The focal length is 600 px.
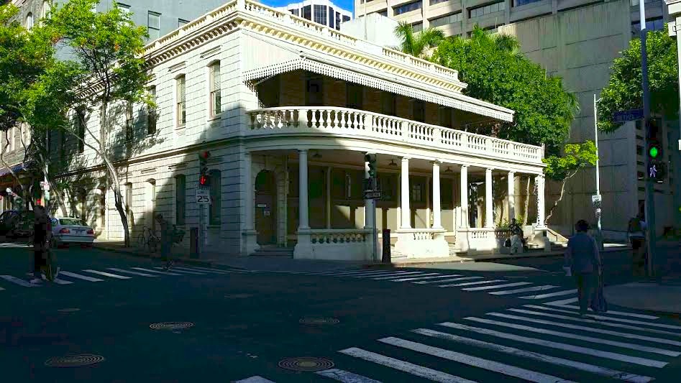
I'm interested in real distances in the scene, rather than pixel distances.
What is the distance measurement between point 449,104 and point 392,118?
3.97 metres

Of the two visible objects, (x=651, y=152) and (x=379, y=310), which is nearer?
(x=379, y=310)

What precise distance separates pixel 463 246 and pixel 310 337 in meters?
23.1

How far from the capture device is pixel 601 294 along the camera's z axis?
11.2 meters

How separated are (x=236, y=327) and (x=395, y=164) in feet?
80.2

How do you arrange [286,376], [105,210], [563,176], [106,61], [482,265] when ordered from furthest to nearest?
[563,176] > [105,210] > [106,61] > [482,265] > [286,376]

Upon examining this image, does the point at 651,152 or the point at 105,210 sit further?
the point at 105,210

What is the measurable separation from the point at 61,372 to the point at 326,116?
21481 mm

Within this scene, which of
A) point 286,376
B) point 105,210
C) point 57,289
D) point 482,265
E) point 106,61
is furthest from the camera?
point 105,210

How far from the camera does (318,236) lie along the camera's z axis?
24.0 m

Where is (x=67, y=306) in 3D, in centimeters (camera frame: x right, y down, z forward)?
(-508, 215, 1123)

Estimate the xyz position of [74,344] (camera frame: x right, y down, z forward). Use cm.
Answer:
(-344, 198, 780)

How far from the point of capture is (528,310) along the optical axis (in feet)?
37.7

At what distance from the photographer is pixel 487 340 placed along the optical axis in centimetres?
828

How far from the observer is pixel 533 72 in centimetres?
4125

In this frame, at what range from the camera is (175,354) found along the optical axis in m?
7.23

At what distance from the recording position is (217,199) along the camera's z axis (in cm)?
2702

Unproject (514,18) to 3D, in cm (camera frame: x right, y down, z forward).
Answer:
(1804, -1797, 6247)

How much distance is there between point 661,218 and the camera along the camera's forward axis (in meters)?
57.0

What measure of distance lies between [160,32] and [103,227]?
1559 cm

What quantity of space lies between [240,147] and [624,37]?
37241 millimetres

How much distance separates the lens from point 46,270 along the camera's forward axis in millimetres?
15344

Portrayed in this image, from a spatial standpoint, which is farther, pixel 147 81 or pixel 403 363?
pixel 147 81
